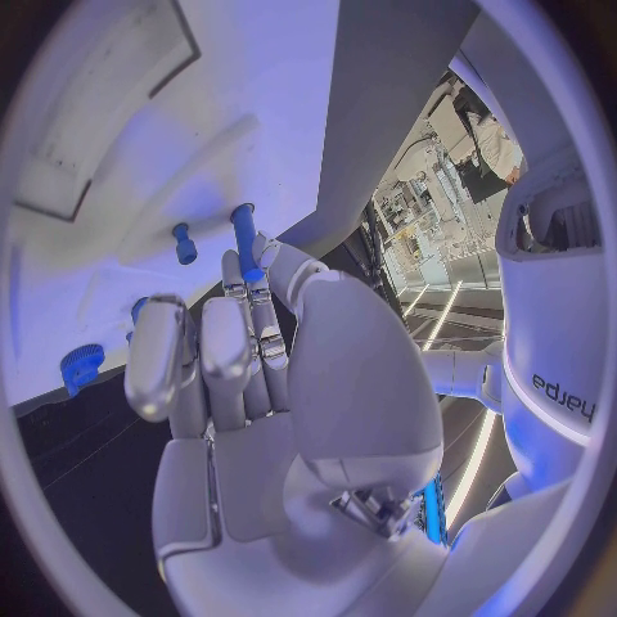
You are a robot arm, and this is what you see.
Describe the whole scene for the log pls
A pale robotic hand with jointed fingers reaches toward a white surface holding several blue plastic parts, with its thumb and fingers near a blue cylinder. More of the white robot is visible on the right. Behind it are a cluttered work area and a dark floor with bright light strips.
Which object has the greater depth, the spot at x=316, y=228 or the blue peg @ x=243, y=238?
The spot at x=316, y=228
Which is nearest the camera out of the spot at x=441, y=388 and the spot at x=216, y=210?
The spot at x=216, y=210
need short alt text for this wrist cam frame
Robot hand near blue parts on white surface
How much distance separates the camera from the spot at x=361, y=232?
Approx. 714mm
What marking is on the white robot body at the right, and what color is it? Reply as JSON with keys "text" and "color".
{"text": "harpa", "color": "black"}
